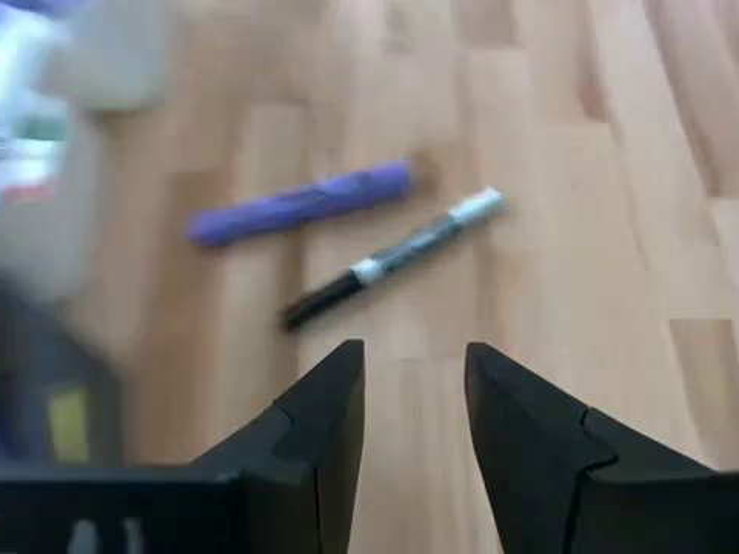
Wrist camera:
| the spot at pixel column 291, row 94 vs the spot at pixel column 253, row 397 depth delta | 3.1 in |
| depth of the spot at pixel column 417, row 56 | 13.0 in |
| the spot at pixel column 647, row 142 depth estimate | 11.4 in |
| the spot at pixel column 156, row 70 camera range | 12.5 in |
